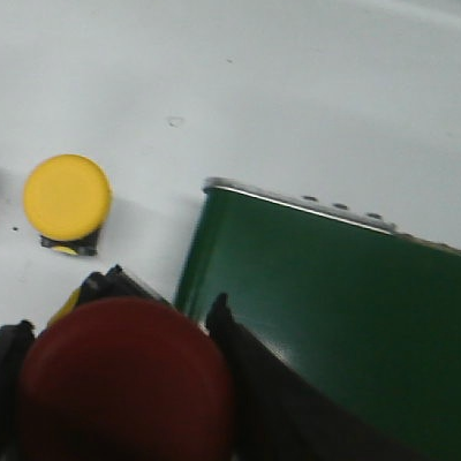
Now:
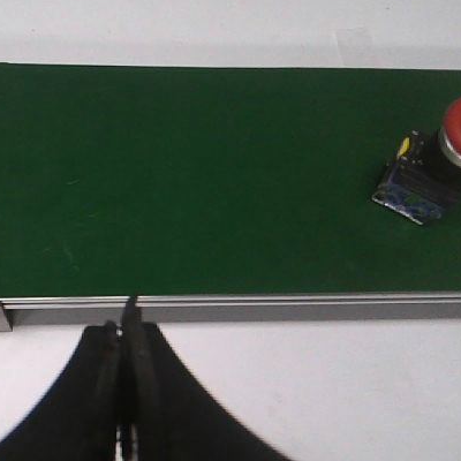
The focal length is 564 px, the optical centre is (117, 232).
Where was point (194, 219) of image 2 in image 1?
out of view
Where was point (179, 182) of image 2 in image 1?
out of view
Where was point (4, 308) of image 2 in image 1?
out of view
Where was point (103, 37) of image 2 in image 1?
out of view
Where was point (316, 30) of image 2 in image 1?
out of view
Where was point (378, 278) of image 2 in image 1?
out of view
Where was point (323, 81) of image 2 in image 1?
out of view
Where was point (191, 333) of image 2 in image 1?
out of view
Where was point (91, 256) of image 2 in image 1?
out of view
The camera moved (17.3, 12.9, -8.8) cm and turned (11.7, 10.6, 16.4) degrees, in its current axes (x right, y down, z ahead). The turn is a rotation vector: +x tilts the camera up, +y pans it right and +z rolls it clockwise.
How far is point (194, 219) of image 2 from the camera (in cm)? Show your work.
In image 1: out of view, so can't triangulate
Depth ≈ 31.9 cm
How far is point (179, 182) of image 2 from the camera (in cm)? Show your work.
In image 1: out of view, so can't triangulate
Depth ≈ 32.7 cm
